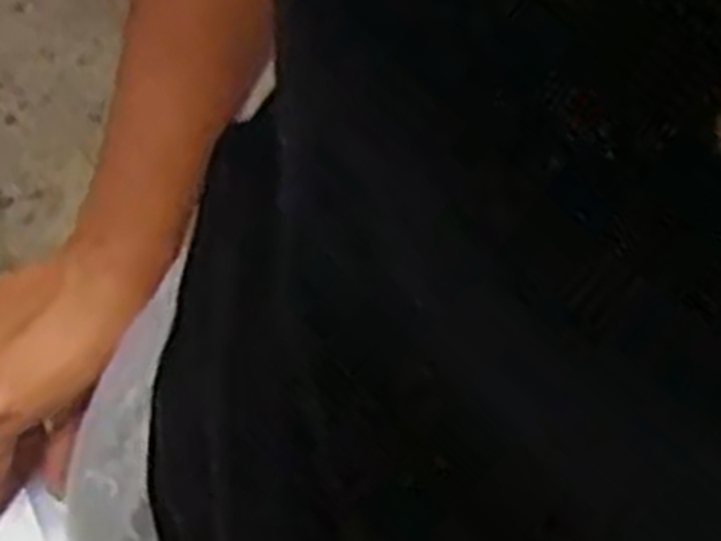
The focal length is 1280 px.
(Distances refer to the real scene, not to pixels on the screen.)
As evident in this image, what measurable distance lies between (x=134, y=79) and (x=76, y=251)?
0.078 meters

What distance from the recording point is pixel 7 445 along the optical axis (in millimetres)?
533

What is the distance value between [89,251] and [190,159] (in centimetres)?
5.8

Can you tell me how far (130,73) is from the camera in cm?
52.9

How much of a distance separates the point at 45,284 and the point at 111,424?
83 millimetres

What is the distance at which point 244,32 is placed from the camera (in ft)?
1.740

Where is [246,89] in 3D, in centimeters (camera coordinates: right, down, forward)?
(-4.9, -7.7, 54.2)

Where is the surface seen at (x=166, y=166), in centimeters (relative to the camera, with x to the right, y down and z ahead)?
(-8.3, -4.4, 54.0)

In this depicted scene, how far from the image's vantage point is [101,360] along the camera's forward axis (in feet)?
1.775

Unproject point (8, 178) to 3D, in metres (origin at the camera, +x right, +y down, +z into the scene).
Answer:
(-0.447, -0.117, 1.600)

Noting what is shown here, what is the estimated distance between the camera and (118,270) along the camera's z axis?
54.2 centimetres

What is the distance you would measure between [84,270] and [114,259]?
0.014 metres

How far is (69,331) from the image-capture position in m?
0.536

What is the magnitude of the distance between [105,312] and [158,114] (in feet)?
0.287

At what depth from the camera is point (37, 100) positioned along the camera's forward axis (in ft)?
5.397

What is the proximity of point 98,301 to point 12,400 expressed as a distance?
2.18 inches

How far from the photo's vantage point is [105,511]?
1.593 feet

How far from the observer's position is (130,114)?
52.8cm
